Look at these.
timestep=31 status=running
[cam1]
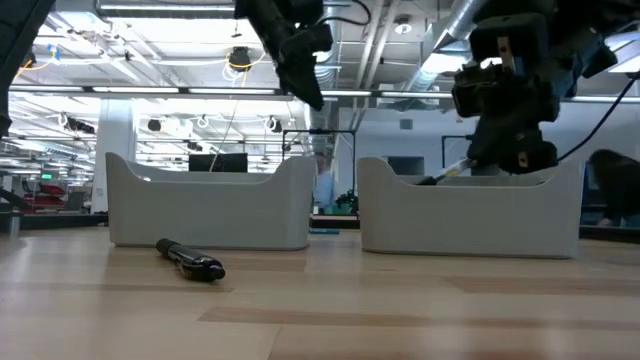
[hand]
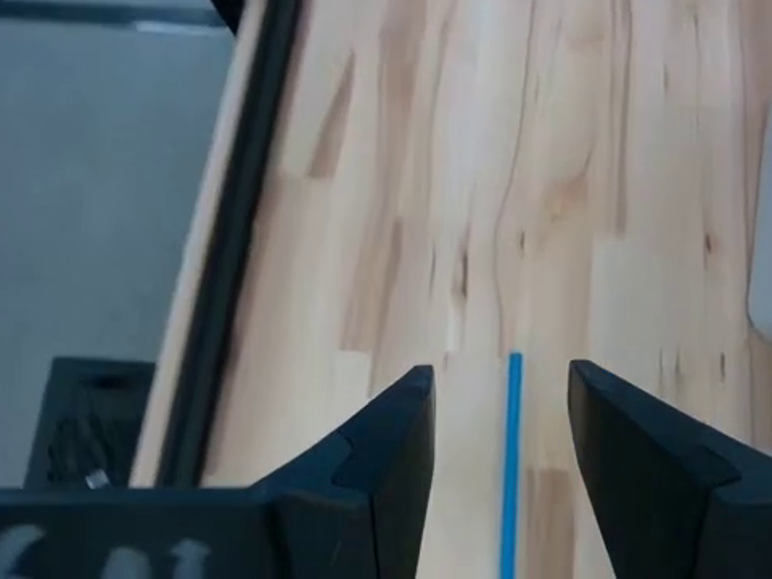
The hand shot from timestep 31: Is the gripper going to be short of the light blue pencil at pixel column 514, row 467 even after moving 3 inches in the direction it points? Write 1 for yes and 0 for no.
1
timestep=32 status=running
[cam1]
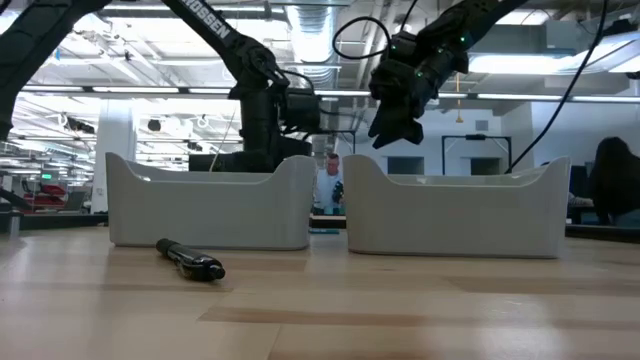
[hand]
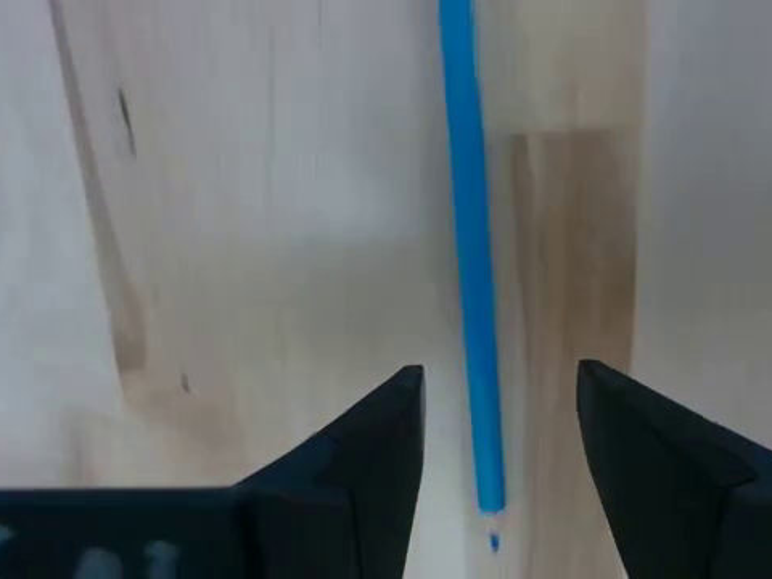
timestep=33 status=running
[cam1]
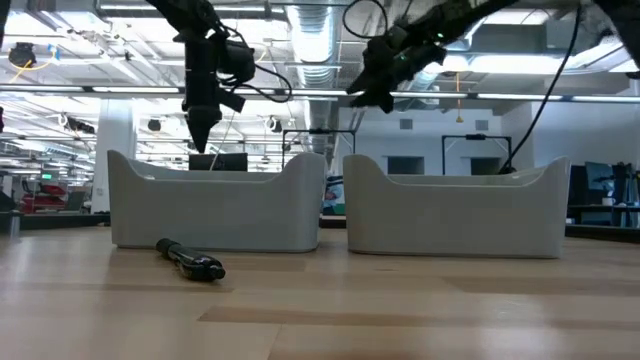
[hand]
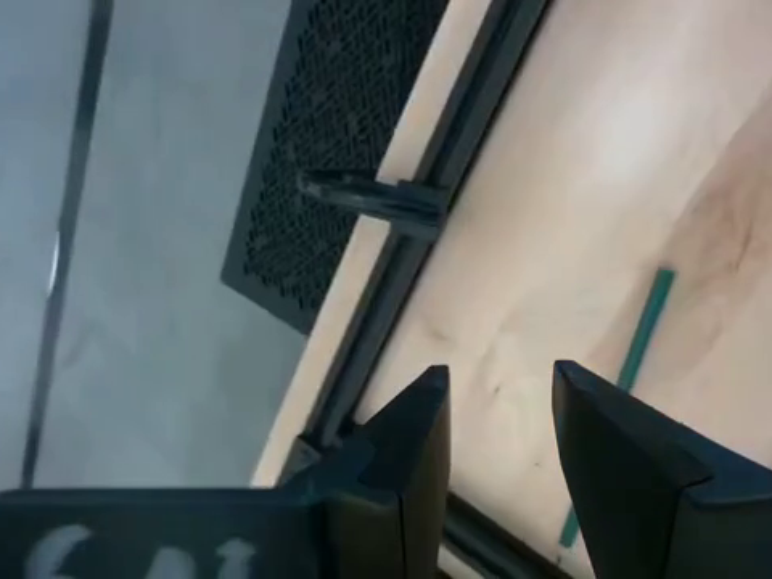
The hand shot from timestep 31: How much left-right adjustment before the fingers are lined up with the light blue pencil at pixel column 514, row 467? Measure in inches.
1.0 inches to the right
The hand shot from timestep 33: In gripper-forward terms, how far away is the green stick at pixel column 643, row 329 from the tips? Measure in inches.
5.0 inches
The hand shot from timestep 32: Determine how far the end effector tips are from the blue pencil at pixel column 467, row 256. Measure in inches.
1.3 inches
